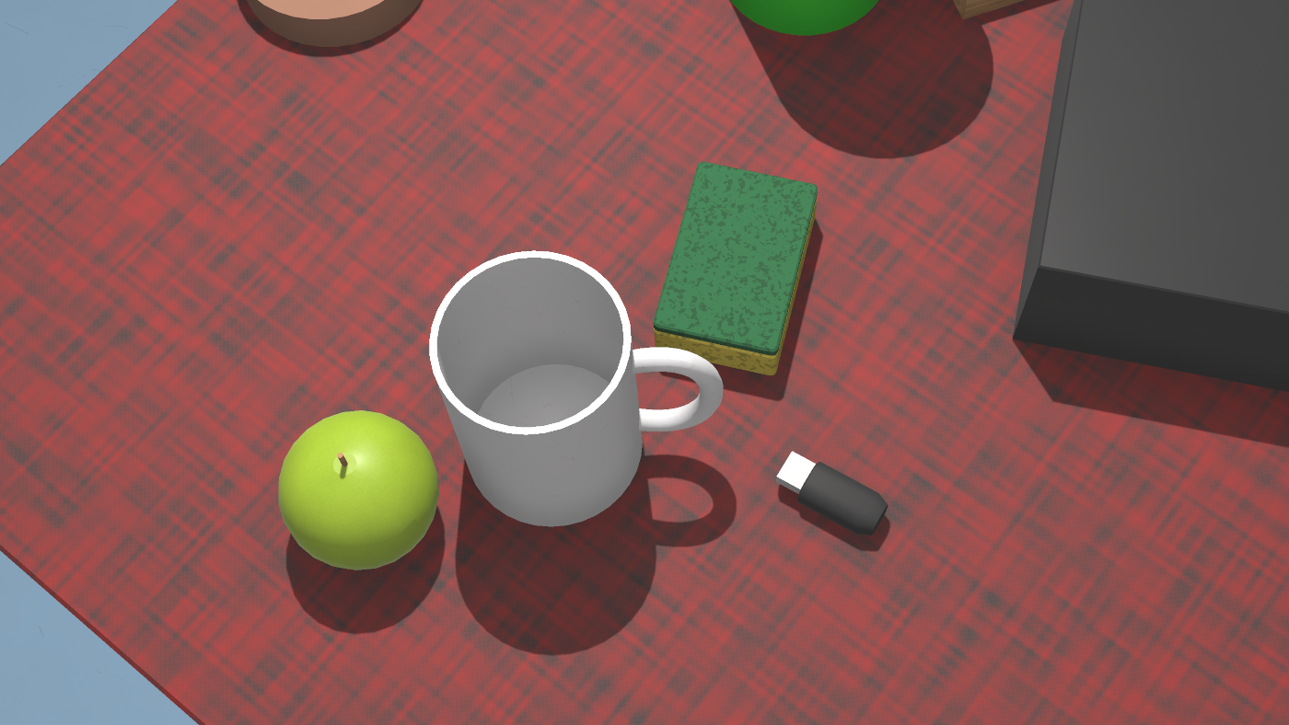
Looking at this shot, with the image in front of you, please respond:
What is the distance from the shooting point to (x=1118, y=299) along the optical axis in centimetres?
76.0

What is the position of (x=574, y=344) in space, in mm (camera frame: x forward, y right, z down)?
(794, -32, -8)

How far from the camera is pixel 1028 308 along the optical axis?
78.6 centimetres

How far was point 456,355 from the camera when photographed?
746 mm

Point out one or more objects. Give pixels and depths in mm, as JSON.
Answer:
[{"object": "sponge", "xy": [736, 267], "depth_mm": 806}]

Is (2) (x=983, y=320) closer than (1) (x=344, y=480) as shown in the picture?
No

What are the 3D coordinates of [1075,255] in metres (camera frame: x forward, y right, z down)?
(0.752, 0.184, -0.046)

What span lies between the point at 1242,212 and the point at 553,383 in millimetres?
312

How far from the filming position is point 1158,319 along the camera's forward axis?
2.519 ft

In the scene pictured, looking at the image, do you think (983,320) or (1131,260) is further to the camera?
(983,320)

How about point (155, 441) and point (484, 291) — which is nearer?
point (484, 291)

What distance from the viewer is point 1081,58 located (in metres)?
0.792

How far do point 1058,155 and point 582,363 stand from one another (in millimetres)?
232

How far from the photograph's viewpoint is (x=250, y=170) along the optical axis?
34.31 inches

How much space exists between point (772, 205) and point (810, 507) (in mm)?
143

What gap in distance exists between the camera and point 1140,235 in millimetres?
754

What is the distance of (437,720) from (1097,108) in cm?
39.3

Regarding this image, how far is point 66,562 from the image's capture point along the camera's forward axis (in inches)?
31.16
